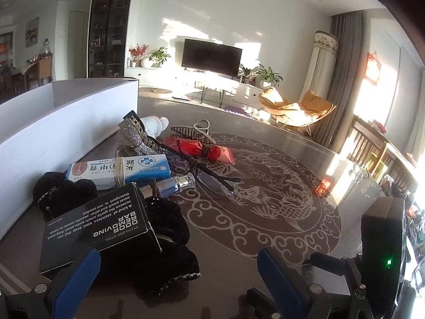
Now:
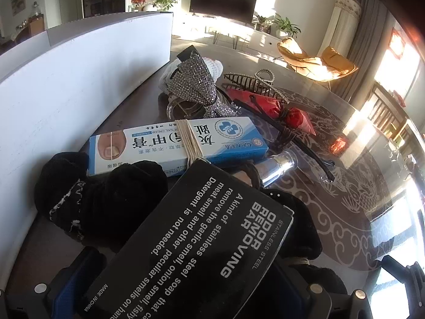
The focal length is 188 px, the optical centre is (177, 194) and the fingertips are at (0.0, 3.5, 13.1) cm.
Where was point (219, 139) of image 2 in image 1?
[137, 167]
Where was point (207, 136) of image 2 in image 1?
[131, 165]
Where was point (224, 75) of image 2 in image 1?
[171, 128]
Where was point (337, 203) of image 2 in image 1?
[244, 210]
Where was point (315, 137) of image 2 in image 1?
[238, 166]
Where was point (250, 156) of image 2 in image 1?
[156, 176]
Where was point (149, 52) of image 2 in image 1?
[115, 114]
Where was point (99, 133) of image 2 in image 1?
[75, 163]
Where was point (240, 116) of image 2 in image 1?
[159, 154]
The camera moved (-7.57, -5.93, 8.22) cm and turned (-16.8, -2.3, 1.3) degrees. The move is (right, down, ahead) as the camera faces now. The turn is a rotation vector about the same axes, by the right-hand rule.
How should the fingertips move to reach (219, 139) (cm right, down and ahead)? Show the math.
Same point in image 1: (137, 167)
Lens distortion: small
With the camera's turn undone = (137, 167) rotated by (16.8, 2.3, -1.3) degrees = (140, 108)
Shift in x = 140 - 219 = -79 px
Pixels from centre = 140 - 177 = -37 px
Depth = (focal length * move right - pixels from centre * move ahead) / shift = (188 * (-7.57) - (-37) * 8.22) / (-79) = (-1423.16 - (-304.14)) / (-79) = -1119.02 / (-79) = 14.2 cm
Right of the camera: about 3.3 cm
Down from the camera: about -4.4 cm
Offset = (right, down, depth) - fingertips = (3.3, -4.4, 14.2) - (0.0, 3.5, 13.1) = (3.3, -7.9, 1.1) cm
If I closed now, would that point be between the fingertips? no
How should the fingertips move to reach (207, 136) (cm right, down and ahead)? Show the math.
Same point in image 1: (131, 165)
Lens distortion: small
With the camera's turn undone = (131, 165) rotated by (16.8, 2.3, -1.3) degrees = (134, 106)
Shift in x = 134 - 207 = -73 px
Pixels from centre = 134 - 177 = -43 px
Depth = (focal length * move right - pixels from centre * move ahead) / shift = (188 * (-7.57) - (-43) * 8.22) / (-73) = (-1423.16 - (-353.46)) / (-73) = -1069.7 / (-73) = 14.7 cm
Right of the camera: about 2.5 cm
Down from the camera: about -4.8 cm
Offset = (right, down, depth) - fingertips = (2.5, -4.8, 14.7) - (0.0, 3.5, 13.1) = (2.5, -8.3, 1.6) cm
If I closed now, would that point be between the fingertips? no
